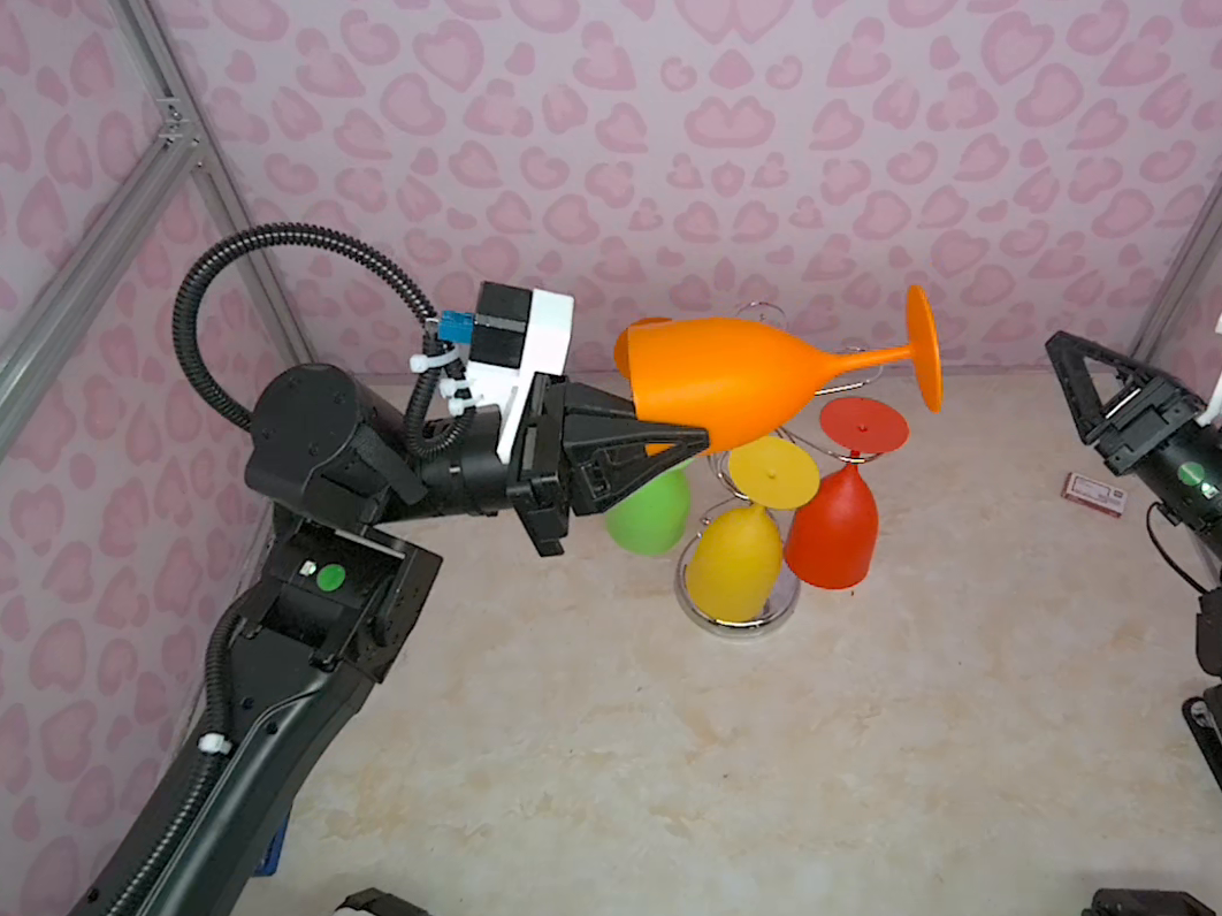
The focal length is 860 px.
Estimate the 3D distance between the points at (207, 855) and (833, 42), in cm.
89.0
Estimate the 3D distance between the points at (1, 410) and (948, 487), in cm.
97.9
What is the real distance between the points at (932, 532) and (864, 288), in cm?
34.1
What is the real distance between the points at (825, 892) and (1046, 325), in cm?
80.9
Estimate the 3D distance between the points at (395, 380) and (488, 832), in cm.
65.9
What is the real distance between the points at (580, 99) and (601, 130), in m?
0.042
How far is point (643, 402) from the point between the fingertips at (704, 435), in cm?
4.2
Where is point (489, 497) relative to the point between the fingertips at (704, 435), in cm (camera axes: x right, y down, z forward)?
-11.9, 3.4, -0.8
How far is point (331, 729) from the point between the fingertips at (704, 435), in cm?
25.3
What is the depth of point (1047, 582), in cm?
101.3
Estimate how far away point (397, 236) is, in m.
1.088
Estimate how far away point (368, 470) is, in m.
0.411
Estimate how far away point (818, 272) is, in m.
1.126
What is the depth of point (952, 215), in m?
1.072
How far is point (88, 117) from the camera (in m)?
0.822
